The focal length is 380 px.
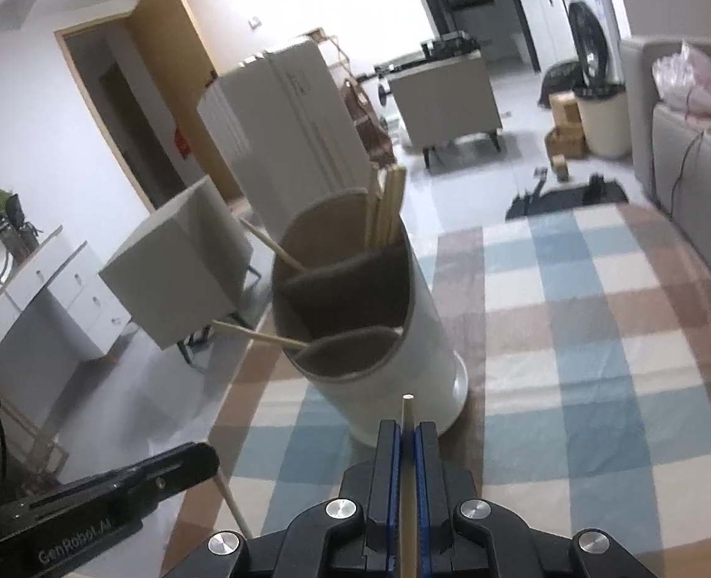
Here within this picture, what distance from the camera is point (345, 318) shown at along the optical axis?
28.0cm

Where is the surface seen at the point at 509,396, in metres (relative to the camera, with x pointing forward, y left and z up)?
(0.288, -0.126, -0.088)

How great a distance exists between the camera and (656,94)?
0.659m

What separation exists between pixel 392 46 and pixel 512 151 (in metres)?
1.446

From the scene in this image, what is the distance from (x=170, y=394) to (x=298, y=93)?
3.395ft

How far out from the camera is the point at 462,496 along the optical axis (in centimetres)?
7.8

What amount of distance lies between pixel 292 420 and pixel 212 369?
3.018 feet

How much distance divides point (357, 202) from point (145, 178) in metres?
4.274

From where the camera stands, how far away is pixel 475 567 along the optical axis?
0.186 ft

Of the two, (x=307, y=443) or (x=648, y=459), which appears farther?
(x=307, y=443)

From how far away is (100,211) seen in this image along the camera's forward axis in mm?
2045

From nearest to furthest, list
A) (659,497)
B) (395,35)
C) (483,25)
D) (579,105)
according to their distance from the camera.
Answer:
(659,497) < (579,105) < (395,35) < (483,25)

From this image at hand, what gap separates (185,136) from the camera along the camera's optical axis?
296.0 centimetres

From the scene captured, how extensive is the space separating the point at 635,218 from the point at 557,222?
0.354 feet

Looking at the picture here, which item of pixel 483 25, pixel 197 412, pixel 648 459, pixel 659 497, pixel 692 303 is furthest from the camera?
pixel 483 25

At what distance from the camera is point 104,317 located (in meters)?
1.631

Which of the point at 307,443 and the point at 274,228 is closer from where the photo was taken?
the point at 307,443

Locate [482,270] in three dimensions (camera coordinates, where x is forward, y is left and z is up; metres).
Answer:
(0.432, -0.148, 0.024)

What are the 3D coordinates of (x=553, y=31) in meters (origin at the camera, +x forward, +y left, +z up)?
(2.295, -1.486, 2.185)

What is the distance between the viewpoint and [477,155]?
1664mm

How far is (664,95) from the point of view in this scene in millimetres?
607

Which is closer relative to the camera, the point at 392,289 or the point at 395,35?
the point at 392,289

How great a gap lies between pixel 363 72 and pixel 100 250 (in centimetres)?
215.0
